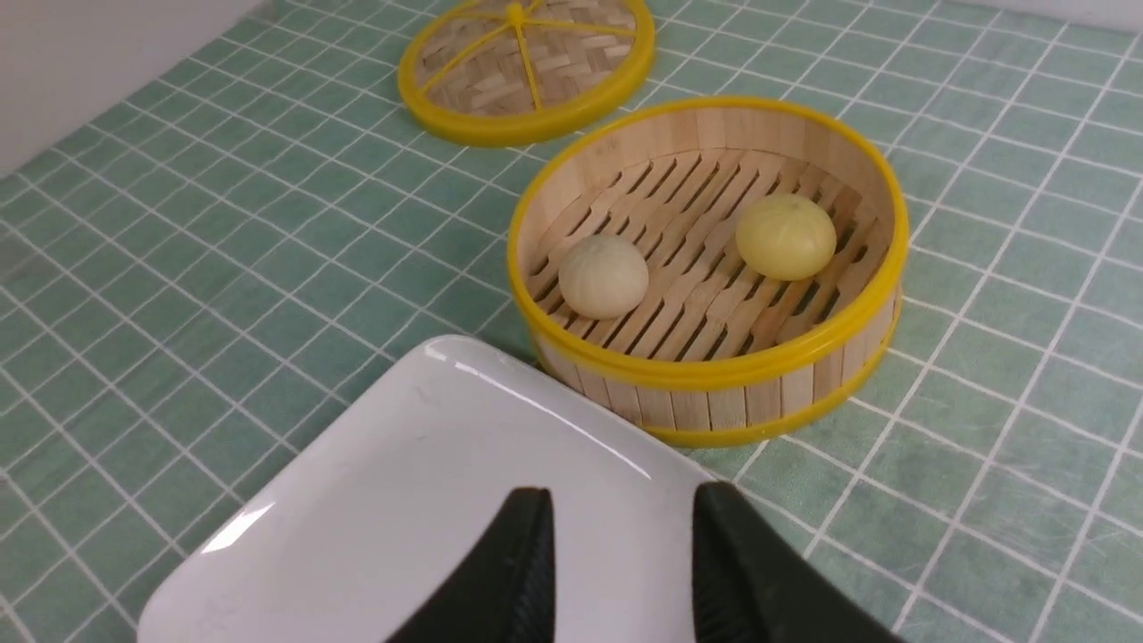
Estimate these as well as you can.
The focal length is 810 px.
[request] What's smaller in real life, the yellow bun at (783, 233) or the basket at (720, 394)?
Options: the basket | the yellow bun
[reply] the yellow bun
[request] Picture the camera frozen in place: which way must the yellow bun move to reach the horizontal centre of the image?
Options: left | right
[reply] left
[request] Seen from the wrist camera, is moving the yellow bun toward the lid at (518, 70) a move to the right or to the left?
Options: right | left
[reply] left
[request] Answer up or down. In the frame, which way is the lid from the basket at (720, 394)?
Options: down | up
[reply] up
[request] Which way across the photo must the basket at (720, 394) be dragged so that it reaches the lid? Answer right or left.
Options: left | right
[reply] left
